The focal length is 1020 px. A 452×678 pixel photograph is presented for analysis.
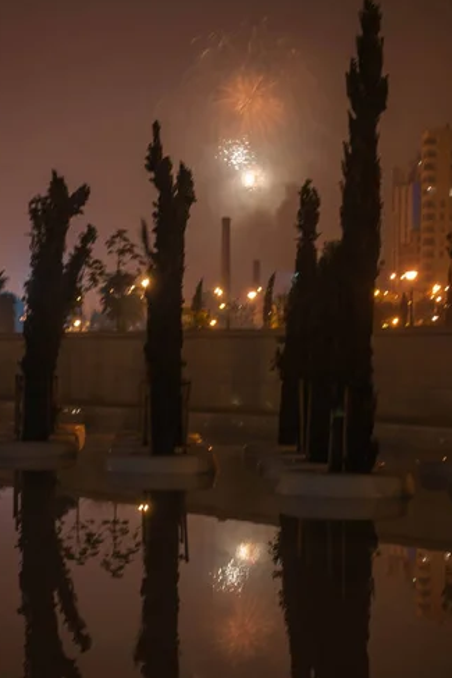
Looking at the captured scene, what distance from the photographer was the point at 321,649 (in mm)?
6587

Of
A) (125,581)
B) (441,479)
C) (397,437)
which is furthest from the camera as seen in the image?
(397,437)

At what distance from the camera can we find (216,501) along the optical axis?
1328 centimetres

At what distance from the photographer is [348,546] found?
1007 centimetres

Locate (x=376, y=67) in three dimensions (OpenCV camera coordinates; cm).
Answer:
(219, -396, 1491)

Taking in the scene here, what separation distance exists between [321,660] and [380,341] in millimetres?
21663

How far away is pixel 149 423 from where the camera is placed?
17313 millimetres

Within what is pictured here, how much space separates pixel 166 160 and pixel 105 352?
17.2m

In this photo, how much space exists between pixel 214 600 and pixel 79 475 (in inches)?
335

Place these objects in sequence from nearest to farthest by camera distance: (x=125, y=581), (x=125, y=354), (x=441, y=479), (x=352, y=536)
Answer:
(x=125, y=581), (x=352, y=536), (x=441, y=479), (x=125, y=354)

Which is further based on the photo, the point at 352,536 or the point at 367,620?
the point at 352,536

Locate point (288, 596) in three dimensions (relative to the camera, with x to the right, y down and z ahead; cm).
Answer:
(49, 203, 803)

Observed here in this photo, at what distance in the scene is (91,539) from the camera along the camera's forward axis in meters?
10.6

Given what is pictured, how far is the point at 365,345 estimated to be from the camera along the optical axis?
1437 centimetres

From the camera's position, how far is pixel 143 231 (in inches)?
706

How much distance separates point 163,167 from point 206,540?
8.72m

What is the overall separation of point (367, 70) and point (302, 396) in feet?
18.3

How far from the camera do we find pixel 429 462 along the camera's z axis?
1728cm

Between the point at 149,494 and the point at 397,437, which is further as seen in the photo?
the point at 397,437

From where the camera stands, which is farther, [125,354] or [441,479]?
[125,354]

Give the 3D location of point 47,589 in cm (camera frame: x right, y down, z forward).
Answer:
(-144, 202, 825)

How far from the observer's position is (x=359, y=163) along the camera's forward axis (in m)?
14.7

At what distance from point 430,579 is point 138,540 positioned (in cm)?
318
